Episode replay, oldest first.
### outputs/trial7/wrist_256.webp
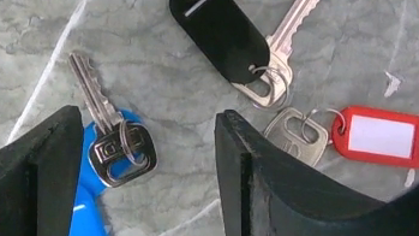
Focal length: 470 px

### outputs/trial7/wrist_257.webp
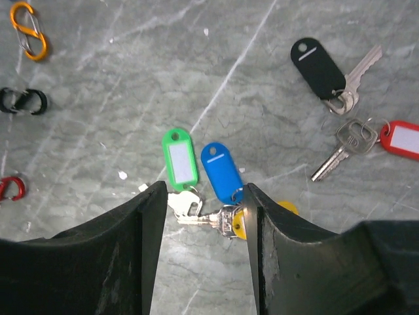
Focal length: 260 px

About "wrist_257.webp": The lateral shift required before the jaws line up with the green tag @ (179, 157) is 1.0 in left.
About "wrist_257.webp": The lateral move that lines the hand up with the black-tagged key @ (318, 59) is 3.0 in right.
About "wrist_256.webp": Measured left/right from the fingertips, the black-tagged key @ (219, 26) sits 0.9 in right.
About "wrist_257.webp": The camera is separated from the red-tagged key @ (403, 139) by 6.7 in.
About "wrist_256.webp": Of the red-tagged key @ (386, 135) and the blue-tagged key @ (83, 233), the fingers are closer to the blue-tagged key.
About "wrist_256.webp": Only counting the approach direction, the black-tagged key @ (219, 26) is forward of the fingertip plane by 1.7 in.
